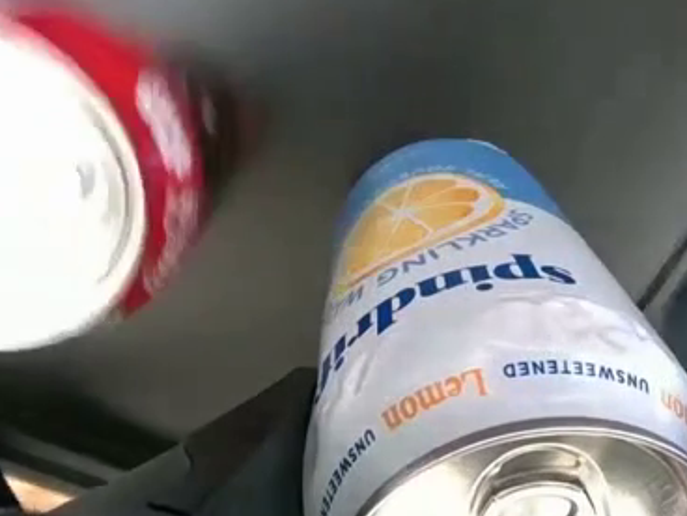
Query: Could you figure out which of the spot at pixel column 434, row 281 and the spot at pixel column 267, row 100 is farther away? Tell me briefly.
Result: the spot at pixel column 267, row 100
Query: Report the point-to-point distance between the pale blue soda can at pixel column 475, row 322 and the spot at pixel column 210, row 468. Answer in centimetres. Tell me briefly.
Result: Estimated: 4.0 cm.
Query: Distance from camera: which is greater, the spot at pixel column 99, row 442 or the spot at pixel column 210, row 468? Tell me briefly.
Result: It's the spot at pixel column 99, row 442.
Query: How far off is the pale blue soda can at pixel column 475, row 322 from whoever took this picture, in centimetres? Tell me briefly.
Result: 8.6 cm, roughly.
Query: So how far is the spot at pixel column 99, row 442 from the spot at pixel column 252, row 75, in centimetres? Tell me briefly.
Result: It's about 15.9 cm.
Query: distance from the spot at pixel column 434, row 281 to the spot at pixel column 542, row 438, in centimetres? Tell me briefly.
Result: approx 3.1 cm
